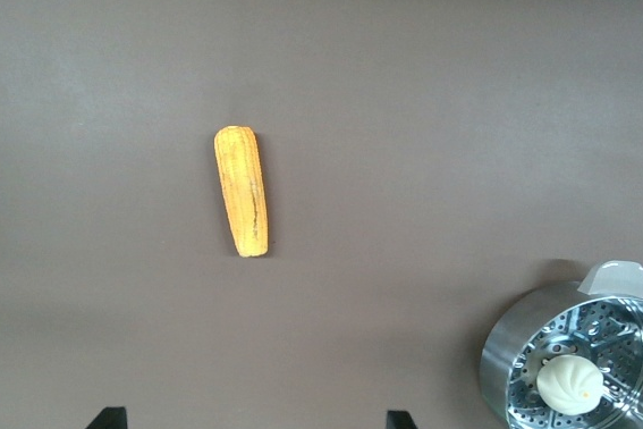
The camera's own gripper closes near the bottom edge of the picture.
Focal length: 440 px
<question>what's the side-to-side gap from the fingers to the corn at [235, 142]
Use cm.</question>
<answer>left by 4.8</answer>
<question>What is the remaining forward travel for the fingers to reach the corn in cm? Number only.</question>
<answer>35.4</answer>
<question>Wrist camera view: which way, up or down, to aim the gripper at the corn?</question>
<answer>up</answer>
